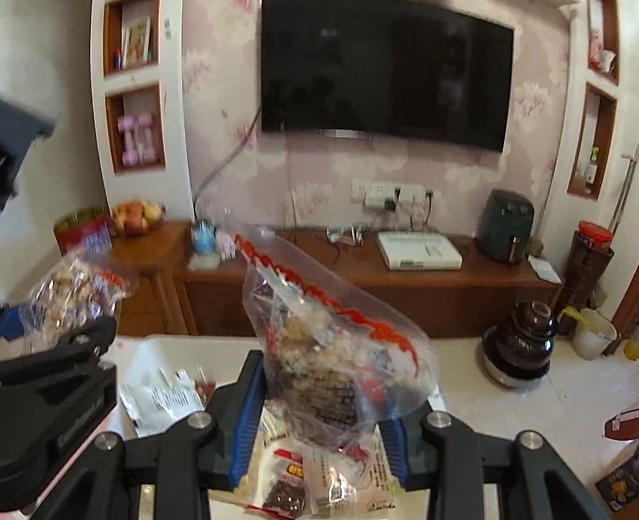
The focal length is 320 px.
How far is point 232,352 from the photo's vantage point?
37.7 centimetres

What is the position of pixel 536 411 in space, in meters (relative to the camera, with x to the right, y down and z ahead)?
(0.918, 0.622, 1.011)

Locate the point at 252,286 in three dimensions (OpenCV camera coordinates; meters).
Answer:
(-0.022, 0.009, 0.107)

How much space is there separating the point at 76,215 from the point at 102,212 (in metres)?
0.147

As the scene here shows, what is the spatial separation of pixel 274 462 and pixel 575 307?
1686mm

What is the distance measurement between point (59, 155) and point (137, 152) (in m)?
1.377

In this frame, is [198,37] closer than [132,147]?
Yes

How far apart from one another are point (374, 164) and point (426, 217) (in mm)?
371

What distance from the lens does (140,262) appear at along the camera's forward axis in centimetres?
103.2

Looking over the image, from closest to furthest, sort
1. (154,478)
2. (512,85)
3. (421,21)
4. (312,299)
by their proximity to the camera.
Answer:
1. (154,478)
2. (312,299)
3. (421,21)
4. (512,85)

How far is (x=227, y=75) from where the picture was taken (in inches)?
45.61

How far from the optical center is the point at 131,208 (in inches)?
45.58

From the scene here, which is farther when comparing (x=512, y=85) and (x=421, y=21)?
(x=512, y=85)

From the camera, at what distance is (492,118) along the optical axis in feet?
3.892

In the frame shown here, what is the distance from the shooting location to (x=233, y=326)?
4.426 feet

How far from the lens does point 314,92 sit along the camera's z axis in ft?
3.809

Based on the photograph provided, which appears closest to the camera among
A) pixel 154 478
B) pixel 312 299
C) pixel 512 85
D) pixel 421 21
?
pixel 154 478

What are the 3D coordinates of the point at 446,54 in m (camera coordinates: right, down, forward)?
(0.520, -0.854, 1.056)

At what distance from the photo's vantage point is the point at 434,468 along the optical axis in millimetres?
62

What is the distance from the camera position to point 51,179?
1.778 m

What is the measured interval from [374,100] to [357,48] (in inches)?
9.10

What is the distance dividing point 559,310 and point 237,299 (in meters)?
1.566

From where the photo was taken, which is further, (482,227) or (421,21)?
(482,227)
